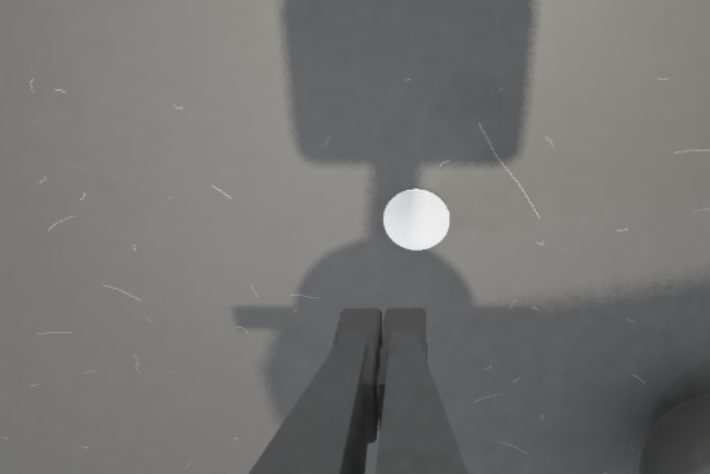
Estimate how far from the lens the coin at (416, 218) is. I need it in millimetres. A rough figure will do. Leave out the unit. 167
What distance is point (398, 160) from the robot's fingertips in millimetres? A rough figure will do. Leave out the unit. 59
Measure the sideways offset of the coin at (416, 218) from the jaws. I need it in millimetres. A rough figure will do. right by 8
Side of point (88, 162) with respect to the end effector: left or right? left
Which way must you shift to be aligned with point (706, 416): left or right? right
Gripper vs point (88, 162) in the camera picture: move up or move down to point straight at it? up
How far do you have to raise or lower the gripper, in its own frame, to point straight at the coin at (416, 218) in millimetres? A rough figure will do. up by 13
